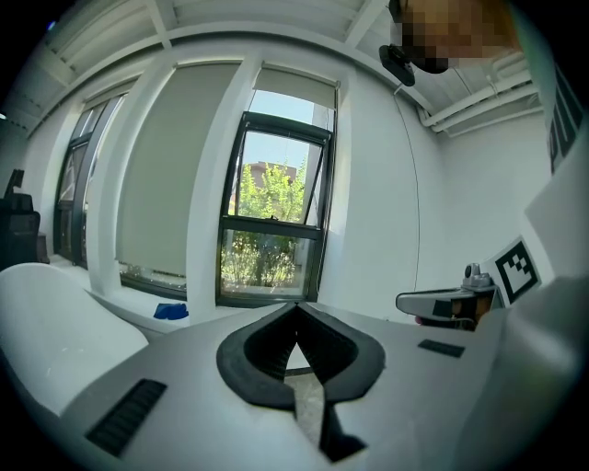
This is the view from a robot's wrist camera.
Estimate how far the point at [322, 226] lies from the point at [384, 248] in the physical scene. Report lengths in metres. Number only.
0.475

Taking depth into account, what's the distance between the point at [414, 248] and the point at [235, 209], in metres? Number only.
1.512

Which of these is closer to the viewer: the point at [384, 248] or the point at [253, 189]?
point at [384, 248]

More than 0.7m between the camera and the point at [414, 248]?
yes

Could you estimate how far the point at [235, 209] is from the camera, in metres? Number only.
1.014

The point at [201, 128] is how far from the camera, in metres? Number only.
0.718

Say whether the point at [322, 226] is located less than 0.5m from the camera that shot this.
no

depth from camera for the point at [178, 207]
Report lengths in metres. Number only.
0.733

